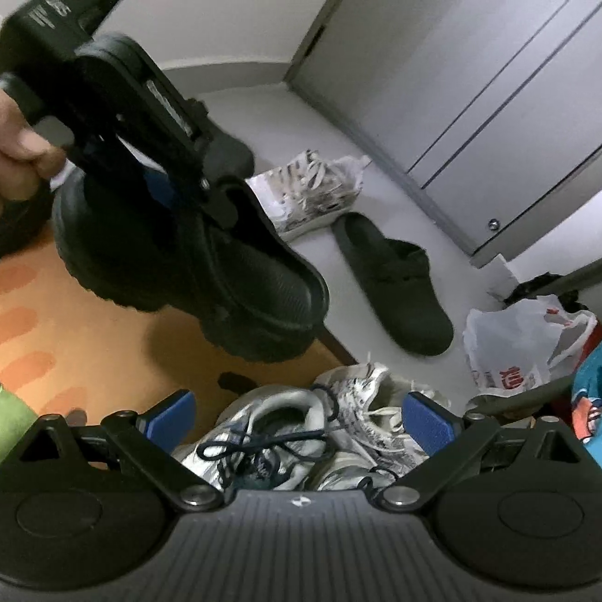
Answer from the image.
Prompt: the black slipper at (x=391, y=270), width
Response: 11.4 cm

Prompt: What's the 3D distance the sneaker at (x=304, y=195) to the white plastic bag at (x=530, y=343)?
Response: 45.3 cm

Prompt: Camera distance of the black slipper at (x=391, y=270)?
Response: 51.3 cm

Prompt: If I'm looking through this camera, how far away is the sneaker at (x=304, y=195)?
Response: 49.9 cm

